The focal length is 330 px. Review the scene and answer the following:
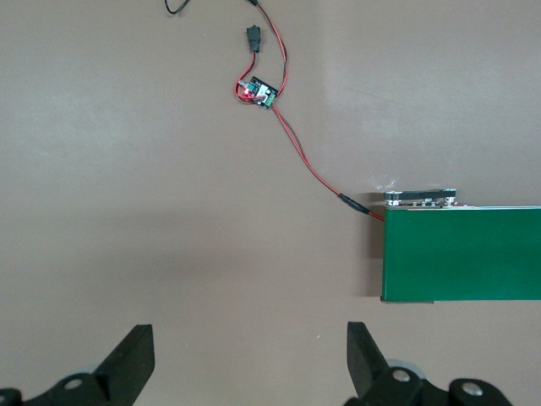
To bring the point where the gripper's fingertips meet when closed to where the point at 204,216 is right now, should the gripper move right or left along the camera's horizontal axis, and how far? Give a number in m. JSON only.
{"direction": "left", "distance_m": 0.110}

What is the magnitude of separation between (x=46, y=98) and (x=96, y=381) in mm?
611

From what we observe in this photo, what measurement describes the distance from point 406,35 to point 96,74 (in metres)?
0.52

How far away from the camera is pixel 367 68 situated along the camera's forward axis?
1.751 feet

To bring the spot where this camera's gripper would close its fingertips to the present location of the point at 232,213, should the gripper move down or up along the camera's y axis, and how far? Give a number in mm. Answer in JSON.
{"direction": "up", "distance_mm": 50}

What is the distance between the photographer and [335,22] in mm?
525

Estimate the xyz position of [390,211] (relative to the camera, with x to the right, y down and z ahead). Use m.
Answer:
(0.180, 0.007, 0.501)

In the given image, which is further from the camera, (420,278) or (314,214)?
(314,214)

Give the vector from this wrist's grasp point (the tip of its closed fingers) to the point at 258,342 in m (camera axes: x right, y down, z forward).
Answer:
(-0.018, 0.192, 0.450)

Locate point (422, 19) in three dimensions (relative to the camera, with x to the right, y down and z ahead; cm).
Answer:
(23.9, -29.9, 52.0)

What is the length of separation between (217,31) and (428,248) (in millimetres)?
482

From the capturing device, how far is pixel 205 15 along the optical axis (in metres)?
0.53

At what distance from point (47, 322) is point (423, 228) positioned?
70.0 centimetres

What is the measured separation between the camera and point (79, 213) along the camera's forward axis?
588 mm

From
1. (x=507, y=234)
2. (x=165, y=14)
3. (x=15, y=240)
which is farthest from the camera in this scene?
(x=15, y=240)

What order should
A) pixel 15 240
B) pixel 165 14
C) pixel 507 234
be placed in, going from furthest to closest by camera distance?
1. pixel 15 240
2. pixel 165 14
3. pixel 507 234

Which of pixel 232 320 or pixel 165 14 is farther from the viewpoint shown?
pixel 232 320

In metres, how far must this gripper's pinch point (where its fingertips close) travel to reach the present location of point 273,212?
0.41

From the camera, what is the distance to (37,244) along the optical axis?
60.0cm

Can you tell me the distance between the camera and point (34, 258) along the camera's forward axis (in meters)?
0.60

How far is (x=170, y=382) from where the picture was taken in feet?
2.08

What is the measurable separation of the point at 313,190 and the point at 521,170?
13.88 inches

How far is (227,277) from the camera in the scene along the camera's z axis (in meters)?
0.60

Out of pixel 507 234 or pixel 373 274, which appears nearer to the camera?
pixel 507 234

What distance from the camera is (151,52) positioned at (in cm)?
54.1

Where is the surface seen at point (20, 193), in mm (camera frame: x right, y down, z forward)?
(-455, -24, 585)

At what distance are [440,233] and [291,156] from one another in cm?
26.6
